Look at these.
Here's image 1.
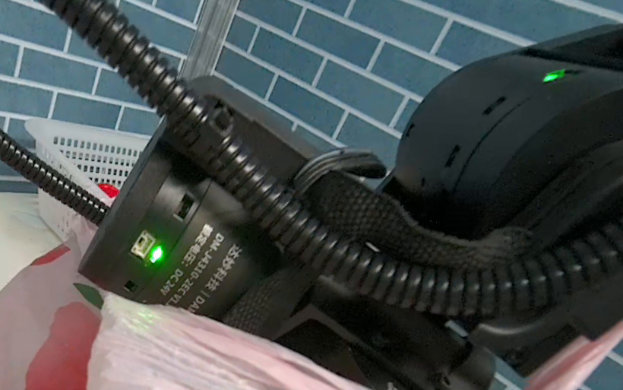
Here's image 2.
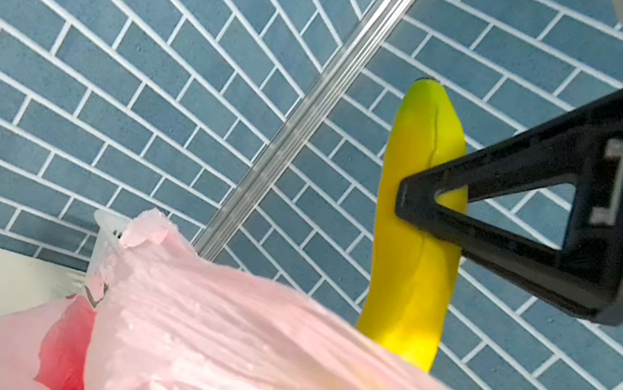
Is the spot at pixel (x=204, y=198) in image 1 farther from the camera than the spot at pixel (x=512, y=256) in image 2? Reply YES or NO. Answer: NO.
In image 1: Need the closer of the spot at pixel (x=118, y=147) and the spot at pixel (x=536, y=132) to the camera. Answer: The spot at pixel (x=536, y=132).
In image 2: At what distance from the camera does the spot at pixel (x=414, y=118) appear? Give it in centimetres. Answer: Roughly 24.4 cm.
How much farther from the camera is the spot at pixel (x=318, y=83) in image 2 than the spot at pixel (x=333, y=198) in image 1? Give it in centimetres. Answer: 76.3 cm.
